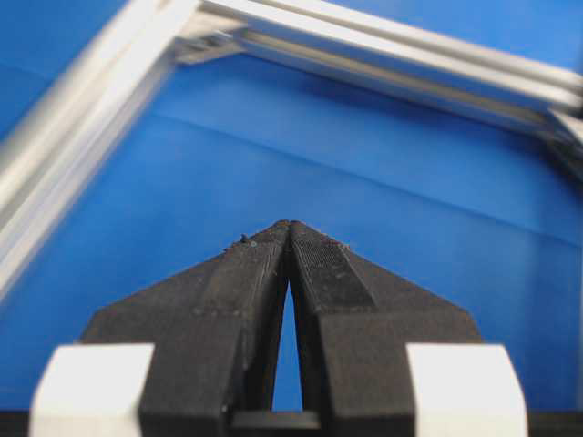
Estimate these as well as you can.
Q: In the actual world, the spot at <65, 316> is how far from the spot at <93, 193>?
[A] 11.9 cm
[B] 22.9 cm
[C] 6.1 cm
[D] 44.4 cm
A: [C] 6.1 cm
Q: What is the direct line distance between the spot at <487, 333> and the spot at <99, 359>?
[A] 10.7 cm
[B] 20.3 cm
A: [B] 20.3 cm
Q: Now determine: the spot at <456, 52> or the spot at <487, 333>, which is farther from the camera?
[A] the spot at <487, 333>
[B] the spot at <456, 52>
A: [B] the spot at <456, 52>
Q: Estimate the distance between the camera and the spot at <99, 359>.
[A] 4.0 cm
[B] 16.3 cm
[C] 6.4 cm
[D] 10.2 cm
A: [C] 6.4 cm
